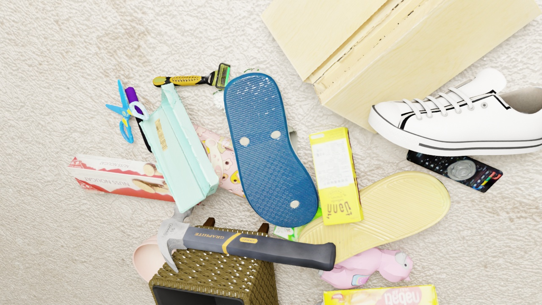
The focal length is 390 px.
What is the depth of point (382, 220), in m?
0.616
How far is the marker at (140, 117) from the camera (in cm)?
71.8
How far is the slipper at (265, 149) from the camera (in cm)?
63.5
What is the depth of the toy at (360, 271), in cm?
72.9
